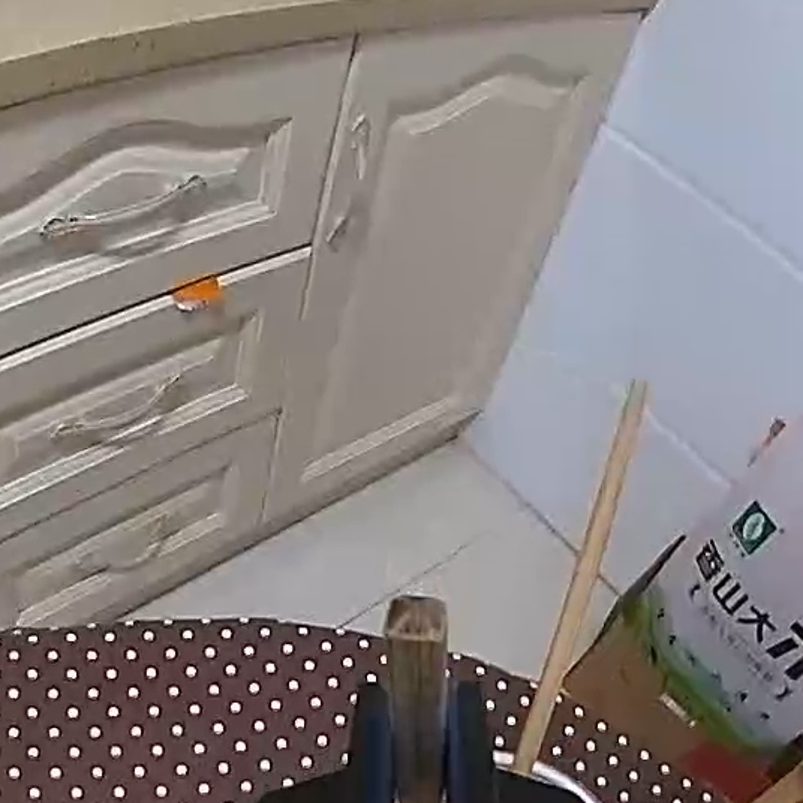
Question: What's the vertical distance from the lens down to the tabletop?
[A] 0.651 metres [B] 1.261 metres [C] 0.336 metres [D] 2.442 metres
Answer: C

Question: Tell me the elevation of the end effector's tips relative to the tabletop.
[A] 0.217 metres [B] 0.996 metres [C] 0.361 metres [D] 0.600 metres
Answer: A

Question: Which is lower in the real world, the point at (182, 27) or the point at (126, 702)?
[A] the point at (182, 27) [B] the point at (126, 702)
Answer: B

